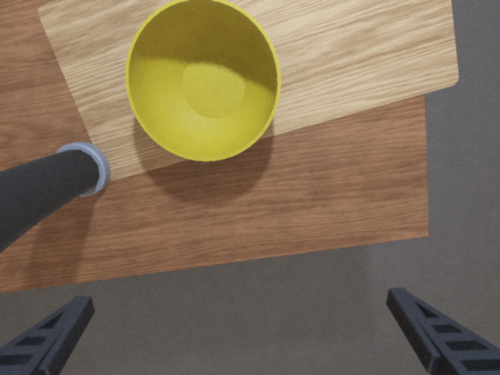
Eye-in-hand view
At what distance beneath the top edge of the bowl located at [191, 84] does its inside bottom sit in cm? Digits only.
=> 8
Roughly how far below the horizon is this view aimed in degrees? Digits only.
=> 73
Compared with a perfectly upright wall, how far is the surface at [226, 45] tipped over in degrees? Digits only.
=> 53
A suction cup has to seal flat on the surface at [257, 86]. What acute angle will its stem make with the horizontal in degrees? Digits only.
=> 47
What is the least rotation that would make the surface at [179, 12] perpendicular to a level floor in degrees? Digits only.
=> 10
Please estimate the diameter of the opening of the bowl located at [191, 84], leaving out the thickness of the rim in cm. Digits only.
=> 19
